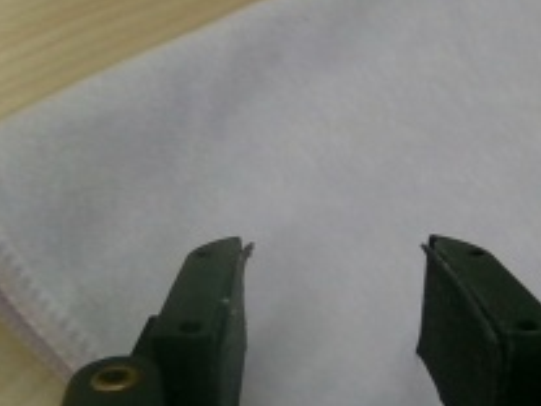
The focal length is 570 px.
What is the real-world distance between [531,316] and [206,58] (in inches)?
5.38

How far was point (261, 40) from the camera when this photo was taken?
0.197m

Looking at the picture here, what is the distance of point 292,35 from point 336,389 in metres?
0.128

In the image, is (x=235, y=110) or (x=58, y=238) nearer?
(x=58, y=238)

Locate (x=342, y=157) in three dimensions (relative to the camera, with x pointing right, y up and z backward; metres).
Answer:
(0.023, 0.015, -0.186)

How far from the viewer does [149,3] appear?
217mm

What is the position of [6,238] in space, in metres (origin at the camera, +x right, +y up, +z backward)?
(-0.054, -0.007, -0.116)

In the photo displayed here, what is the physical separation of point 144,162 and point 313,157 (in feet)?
0.178

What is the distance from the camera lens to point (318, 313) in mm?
148

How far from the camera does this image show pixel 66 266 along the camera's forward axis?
0.405 ft

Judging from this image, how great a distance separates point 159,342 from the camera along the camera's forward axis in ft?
0.239

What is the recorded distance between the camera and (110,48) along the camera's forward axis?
199mm

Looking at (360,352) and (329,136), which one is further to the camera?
(329,136)

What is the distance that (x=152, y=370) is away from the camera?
0.070m

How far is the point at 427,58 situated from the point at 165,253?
0.466ft

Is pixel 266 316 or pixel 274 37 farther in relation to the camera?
pixel 274 37

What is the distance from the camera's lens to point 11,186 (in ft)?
0.411
